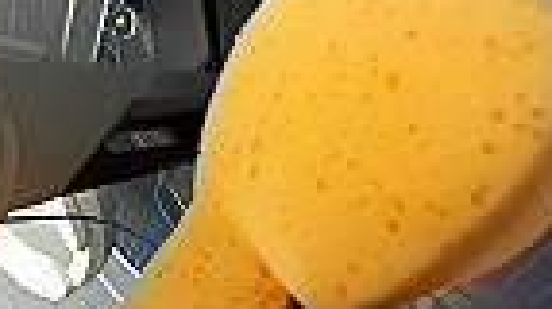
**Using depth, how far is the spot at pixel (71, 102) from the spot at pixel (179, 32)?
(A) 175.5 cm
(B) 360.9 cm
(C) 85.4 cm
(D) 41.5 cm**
D

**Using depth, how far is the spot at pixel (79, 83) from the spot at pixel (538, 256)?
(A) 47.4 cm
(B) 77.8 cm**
B

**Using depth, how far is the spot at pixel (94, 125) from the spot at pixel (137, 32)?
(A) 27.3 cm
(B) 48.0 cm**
B

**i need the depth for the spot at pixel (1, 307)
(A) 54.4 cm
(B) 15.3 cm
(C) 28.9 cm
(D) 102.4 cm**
D

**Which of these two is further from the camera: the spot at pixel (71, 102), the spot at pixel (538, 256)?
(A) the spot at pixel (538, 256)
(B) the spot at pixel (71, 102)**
A

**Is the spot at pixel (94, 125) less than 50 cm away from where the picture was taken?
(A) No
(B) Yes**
B

